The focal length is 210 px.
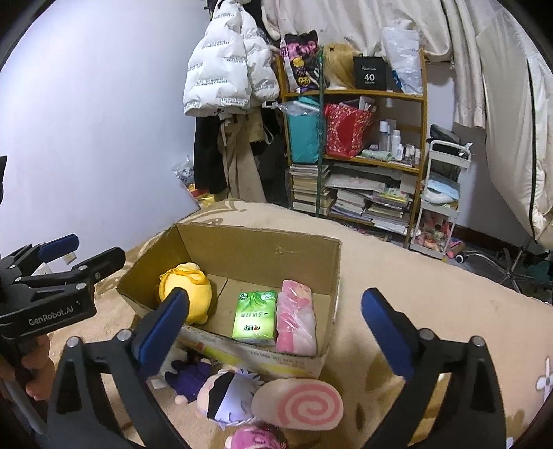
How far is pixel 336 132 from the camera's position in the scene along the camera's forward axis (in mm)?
886

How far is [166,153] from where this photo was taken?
1118mm

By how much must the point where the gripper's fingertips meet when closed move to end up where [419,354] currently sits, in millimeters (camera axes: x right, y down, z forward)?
(53, 11, -73)

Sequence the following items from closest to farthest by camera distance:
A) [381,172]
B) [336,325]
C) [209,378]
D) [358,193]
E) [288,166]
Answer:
[209,378]
[336,325]
[381,172]
[358,193]
[288,166]

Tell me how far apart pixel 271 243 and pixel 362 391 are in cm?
22.3

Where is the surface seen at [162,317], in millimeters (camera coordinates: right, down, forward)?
(-48, 38, 77)

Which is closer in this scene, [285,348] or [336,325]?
[285,348]

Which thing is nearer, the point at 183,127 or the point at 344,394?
the point at 344,394

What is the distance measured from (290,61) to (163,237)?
37.60 inches

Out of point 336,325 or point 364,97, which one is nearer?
point 336,325

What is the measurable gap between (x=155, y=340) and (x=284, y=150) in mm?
1237

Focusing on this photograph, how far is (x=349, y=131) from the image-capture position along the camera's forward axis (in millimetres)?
850

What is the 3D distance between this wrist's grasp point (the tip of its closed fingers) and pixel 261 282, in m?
0.203

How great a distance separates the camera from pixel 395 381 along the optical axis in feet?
0.579

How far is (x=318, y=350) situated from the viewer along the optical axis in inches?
8.70

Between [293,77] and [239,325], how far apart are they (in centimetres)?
103.7

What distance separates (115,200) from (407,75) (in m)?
1.575

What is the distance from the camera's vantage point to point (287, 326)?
0.229m

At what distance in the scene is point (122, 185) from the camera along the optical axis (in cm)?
97.2

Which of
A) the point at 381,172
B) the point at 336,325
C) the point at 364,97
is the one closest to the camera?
the point at 336,325

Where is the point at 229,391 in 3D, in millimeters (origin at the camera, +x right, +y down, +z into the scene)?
(-46, 159, 162)

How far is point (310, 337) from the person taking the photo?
223 millimetres

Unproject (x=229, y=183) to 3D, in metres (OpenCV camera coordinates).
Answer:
(-0.269, -0.264, 1.202)

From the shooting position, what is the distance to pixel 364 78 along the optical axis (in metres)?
0.691

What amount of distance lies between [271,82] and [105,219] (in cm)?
115.1

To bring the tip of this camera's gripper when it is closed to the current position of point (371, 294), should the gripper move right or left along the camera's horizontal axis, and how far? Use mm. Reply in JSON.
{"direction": "right", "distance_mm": 47}

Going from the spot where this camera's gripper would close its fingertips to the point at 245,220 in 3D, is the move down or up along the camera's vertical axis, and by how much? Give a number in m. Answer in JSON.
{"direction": "up", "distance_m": 0.058}
